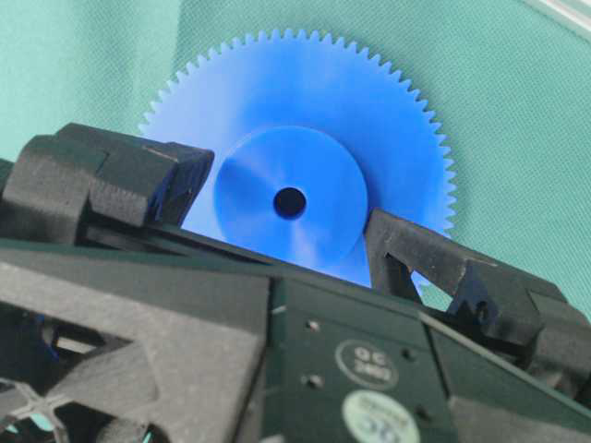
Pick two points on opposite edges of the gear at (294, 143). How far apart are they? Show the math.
Real size ≈ 9.7 cm
Edge pixels: (159, 101), (448, 191)
Size in pixels = √((448 - 159)² + (191 - 101)²) = 303 px
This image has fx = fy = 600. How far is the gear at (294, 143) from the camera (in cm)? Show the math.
Distance from the camera = focal length × real size / size in pixels = 600 × 9.7 / 303 = 19.2 cm
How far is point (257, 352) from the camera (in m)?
0.09
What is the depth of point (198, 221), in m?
0.20
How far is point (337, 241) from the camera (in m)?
0.19
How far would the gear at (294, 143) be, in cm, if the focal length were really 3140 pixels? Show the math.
Distance from the camera = focal length × real size / size in pixels = 3140 × 9.7 / 303 = 100.5 cm
